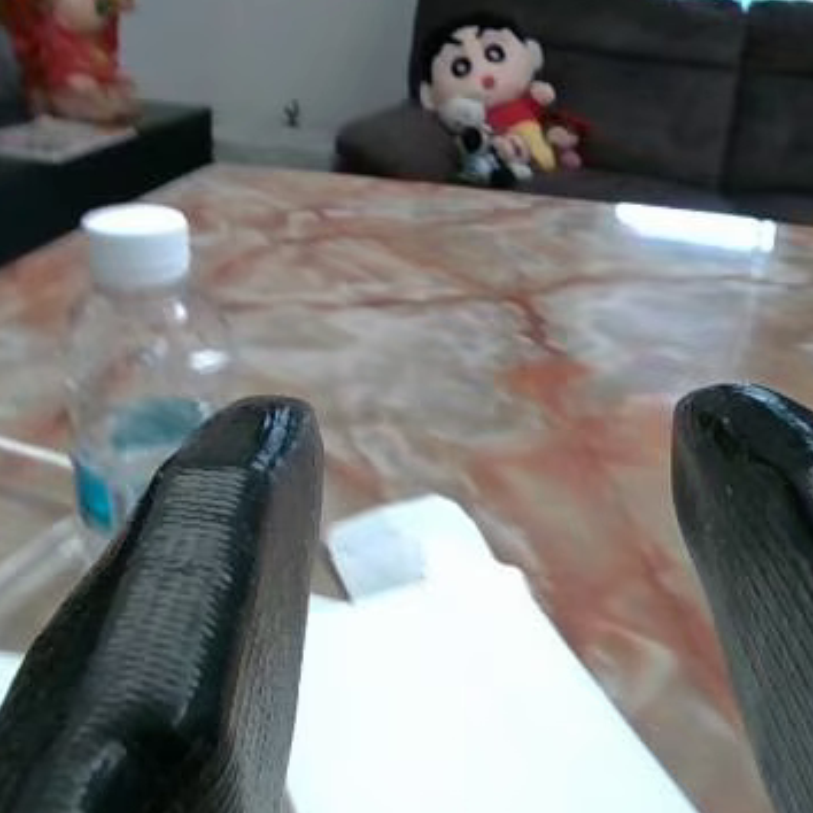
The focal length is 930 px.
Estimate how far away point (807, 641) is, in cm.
6.9
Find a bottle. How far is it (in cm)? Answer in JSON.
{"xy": [148, 345], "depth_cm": 27.2}
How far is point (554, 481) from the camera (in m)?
0.407
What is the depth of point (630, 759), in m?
0.266
